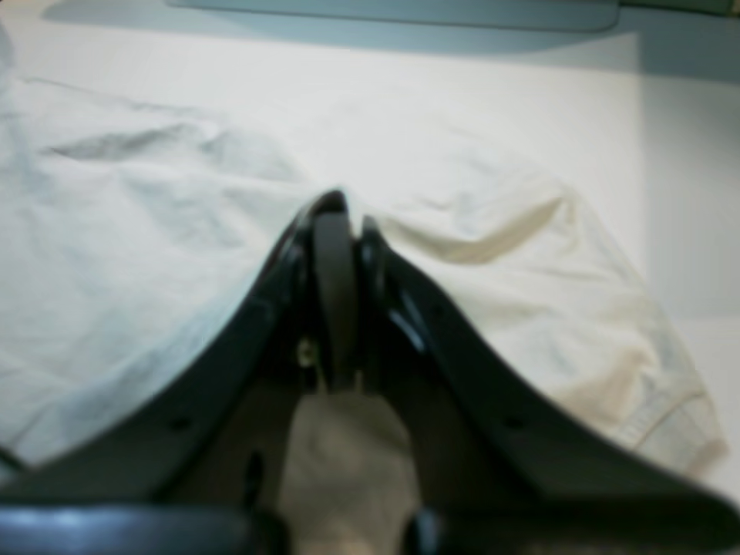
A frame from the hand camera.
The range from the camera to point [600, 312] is 0.242 metres.
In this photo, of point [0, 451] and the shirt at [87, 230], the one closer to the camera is point [0, 451].
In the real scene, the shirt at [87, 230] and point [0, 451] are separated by 0.156 metres, point to point.
